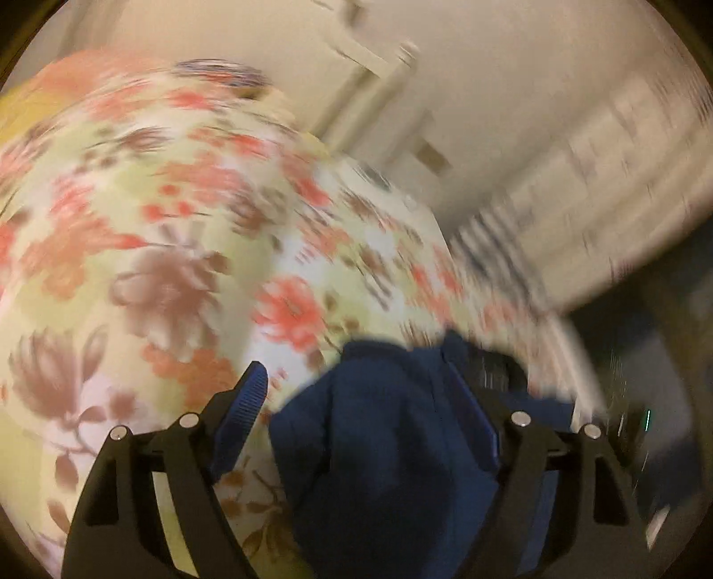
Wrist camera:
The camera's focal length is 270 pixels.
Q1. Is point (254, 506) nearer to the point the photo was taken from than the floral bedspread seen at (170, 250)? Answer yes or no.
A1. yes

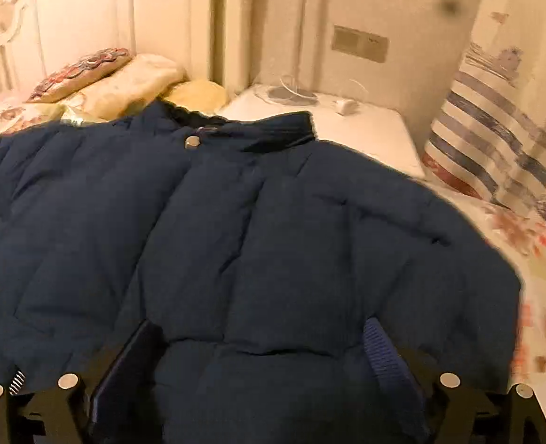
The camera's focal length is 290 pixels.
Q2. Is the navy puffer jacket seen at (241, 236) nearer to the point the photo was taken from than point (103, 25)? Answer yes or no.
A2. yes

